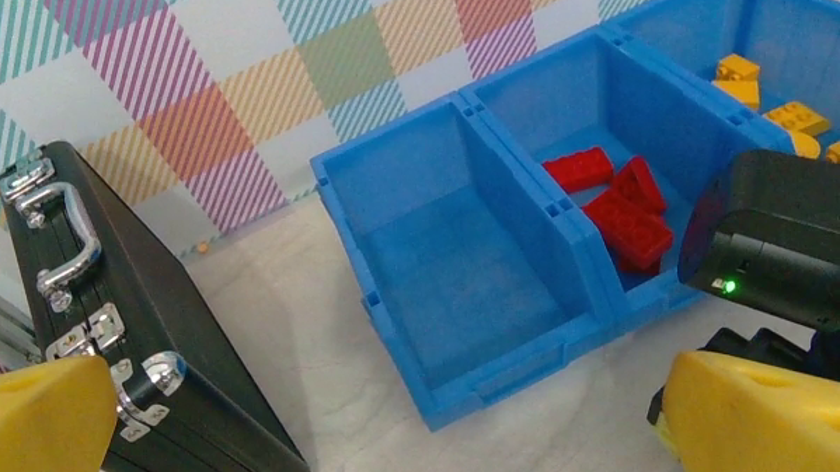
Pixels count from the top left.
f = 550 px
Left or right: where is the black case @ (x=112, y=329) relative to the jaws?
A. left
B. right
A.
Report the distance the black case @ (x=112, y=329) lies ahead of the fingertips along the gripper's heading.
A. 8 centimetres
B. 16 centimetres
B.
